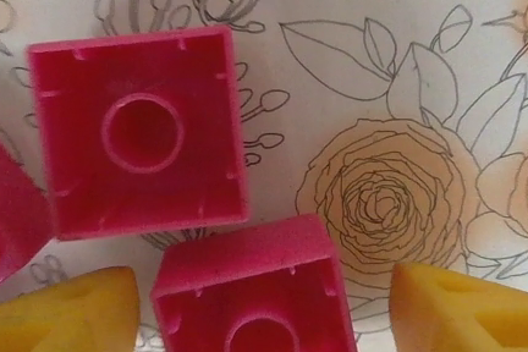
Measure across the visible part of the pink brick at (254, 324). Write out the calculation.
Real size ≈ 3.2 cm
Edges: (164, 343), (347, 305)
Size in the image = √((347 - 164)² + (343 - 305)²) = 187 px
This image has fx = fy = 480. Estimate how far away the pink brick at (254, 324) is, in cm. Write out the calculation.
Depth = focal length · real size / size in the image = 480 · 3.2 / 187 = 8.2 cm
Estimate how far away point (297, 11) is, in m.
0.10
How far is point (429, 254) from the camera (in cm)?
10.4
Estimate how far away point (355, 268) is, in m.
0.10
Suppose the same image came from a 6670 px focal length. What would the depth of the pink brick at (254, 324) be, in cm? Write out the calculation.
Depth = focal length · real size / size in the image = 6670 · 3.2 / 187 = 114.1 cm
